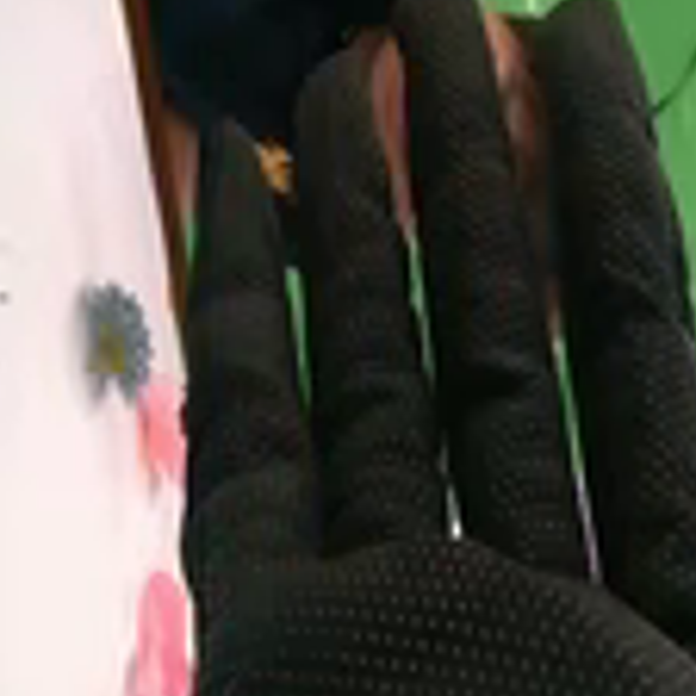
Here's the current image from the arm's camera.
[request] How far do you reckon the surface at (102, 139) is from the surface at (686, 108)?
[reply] Roughly 1.355 m.
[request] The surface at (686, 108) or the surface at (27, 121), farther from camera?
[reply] Probably the surface at (686, 108).
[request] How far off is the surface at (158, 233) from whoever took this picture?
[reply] Roughly 0.470 m from the viewpoint.
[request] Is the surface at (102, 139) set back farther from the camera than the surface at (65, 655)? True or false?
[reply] true
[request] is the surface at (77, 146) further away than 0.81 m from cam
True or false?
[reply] false
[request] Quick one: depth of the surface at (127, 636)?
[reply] Roughly 0.352 m from the viewpoint.
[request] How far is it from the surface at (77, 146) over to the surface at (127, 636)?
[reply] Best guess: 0.135 m.
